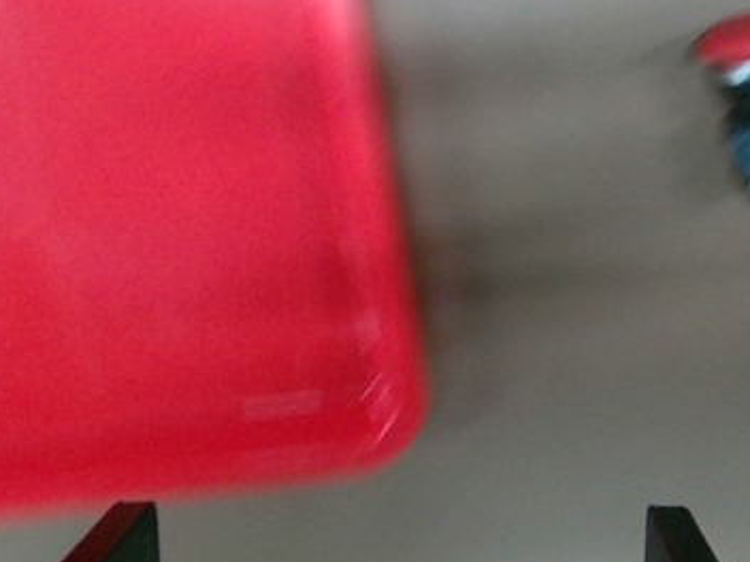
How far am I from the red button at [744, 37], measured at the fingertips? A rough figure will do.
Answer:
250 millimetres, roughly.
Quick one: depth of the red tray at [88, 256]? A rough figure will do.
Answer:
I'd estimate 373 millimetres.
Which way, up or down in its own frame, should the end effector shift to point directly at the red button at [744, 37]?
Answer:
Go up.
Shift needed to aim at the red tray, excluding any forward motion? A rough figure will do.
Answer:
Correction is 157 millimetres left and 23 millimetres up.
